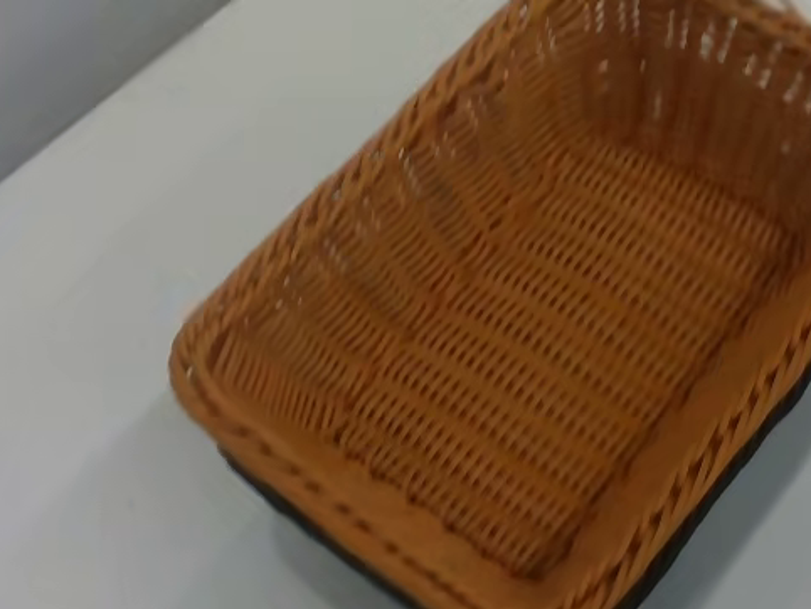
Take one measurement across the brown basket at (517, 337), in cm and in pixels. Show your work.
Real span ≈ 21.1 cm
Opposite edges: (380, 131), (765, 426)
Apparent span = sqrt((765 - 380)^2 + (426 - 131)^2) = 485 px
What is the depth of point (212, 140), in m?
0.656
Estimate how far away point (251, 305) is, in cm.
42.0
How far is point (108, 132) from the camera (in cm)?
66.9
